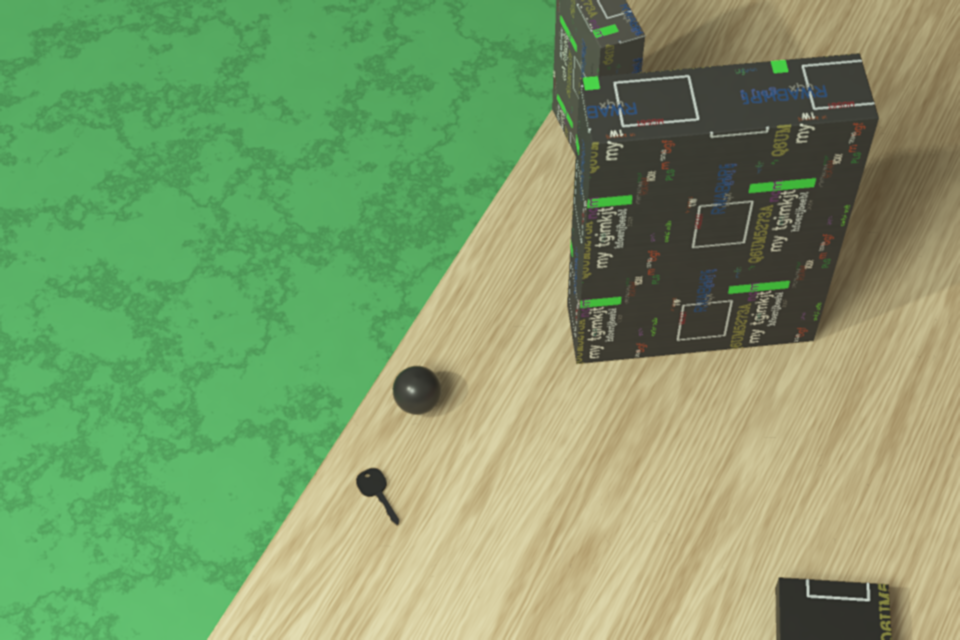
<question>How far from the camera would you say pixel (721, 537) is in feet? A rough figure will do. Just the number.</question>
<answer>4</answer>
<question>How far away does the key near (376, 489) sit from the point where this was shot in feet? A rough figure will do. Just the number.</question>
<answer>4</answer>
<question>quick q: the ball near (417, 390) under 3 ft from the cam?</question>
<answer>No.</answer>
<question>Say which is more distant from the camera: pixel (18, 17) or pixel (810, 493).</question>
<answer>pixel (18, 17)</answer>
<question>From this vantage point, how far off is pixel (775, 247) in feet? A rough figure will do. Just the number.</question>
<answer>4</answer>
